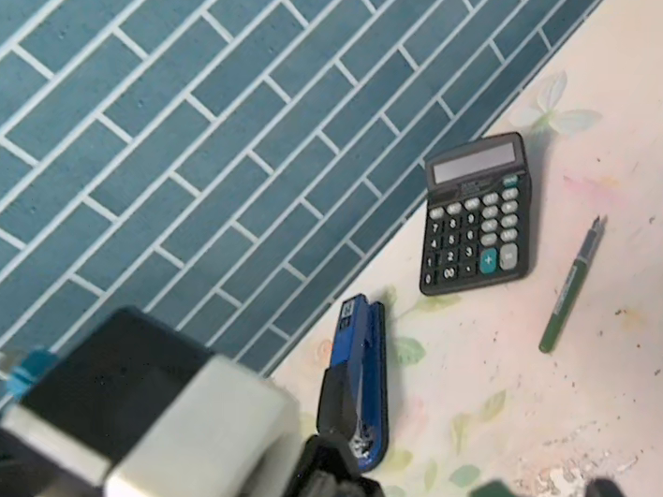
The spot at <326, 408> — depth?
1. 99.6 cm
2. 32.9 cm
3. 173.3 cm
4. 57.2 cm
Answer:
4
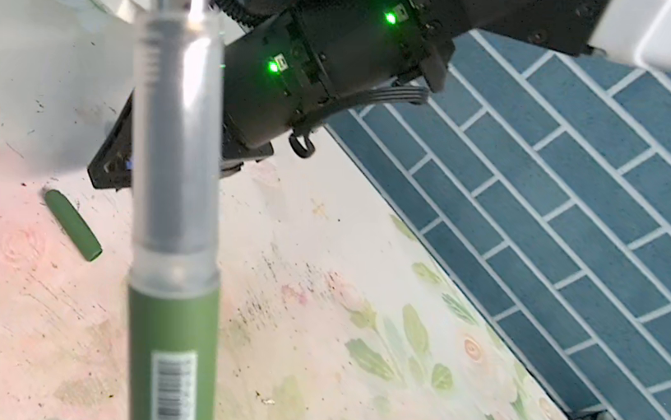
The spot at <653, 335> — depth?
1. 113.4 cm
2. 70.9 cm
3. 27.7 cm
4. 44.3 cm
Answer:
2
